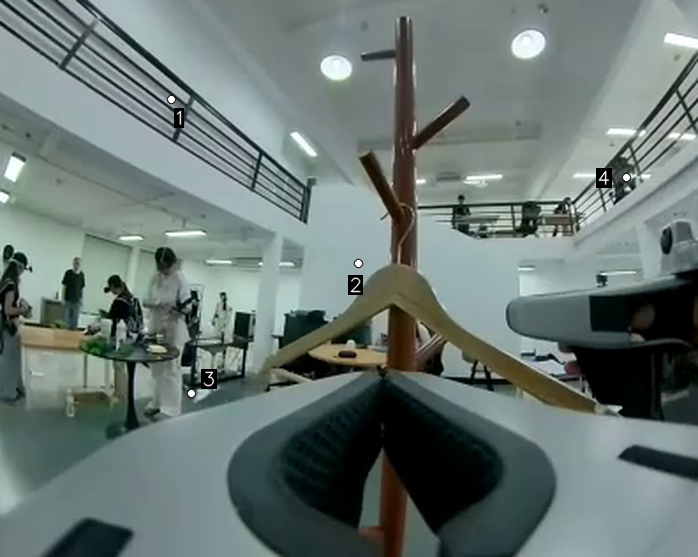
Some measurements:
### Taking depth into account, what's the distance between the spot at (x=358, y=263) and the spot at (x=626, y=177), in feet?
They're about 18.4 ft apart.

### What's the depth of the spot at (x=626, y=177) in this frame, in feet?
10.7 ft.

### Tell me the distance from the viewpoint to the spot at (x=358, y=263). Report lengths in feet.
Approximately 16.2 ft.

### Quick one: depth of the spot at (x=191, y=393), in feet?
Somewhere near 10.8 ft.

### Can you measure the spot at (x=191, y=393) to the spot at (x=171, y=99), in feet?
Somewhere around 12.6 ft.

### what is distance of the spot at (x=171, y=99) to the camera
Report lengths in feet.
Maybe 8.9 ft.

